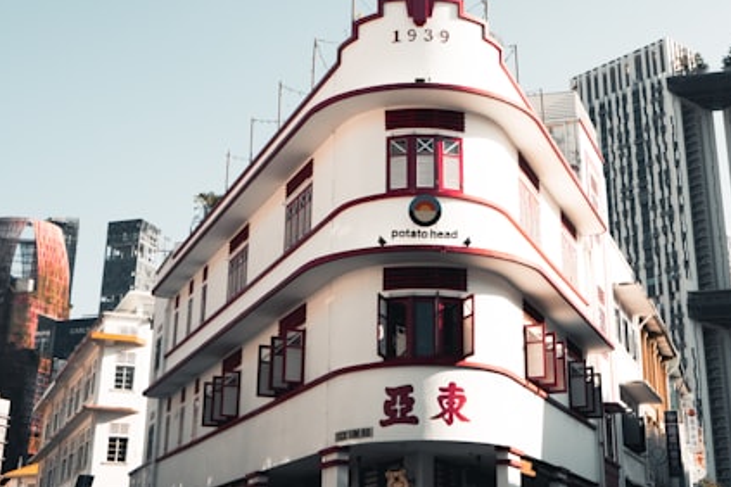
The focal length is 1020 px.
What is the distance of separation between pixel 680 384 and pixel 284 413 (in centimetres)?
4100

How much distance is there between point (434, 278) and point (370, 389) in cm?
307

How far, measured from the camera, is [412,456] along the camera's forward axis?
24.6 meters

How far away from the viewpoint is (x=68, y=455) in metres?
67.7

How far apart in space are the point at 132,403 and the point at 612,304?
103 feet

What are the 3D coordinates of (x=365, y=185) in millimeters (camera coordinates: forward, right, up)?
(25354, 54, 1467)

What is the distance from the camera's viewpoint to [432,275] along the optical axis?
81.5ft

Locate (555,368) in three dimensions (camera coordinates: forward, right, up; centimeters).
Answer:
(2703, 511, -331)

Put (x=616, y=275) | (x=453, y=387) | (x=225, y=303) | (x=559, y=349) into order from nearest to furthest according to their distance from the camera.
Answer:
(x=453, y=387) < (x=559, y=349) < (x=225, y=303) < (x=616, y=275)

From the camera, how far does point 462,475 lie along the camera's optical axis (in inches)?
1032

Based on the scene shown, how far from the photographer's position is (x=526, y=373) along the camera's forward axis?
86.1 ft

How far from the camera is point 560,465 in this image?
27.7m

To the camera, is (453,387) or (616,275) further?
(616,275)

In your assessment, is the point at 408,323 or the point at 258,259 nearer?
the point at 408,323

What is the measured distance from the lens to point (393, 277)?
2491 centimetres

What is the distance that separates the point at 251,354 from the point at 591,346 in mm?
11128

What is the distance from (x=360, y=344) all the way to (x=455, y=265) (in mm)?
2986

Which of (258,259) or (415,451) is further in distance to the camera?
(258,259)

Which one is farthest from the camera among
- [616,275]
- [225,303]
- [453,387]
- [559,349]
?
[616,275]

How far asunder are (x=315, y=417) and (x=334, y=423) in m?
1.18

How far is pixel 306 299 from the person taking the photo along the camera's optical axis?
1105 inches

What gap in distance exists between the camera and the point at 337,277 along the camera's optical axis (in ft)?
85.5

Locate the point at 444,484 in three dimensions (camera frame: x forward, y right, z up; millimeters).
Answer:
(25137, 2002, -5813)
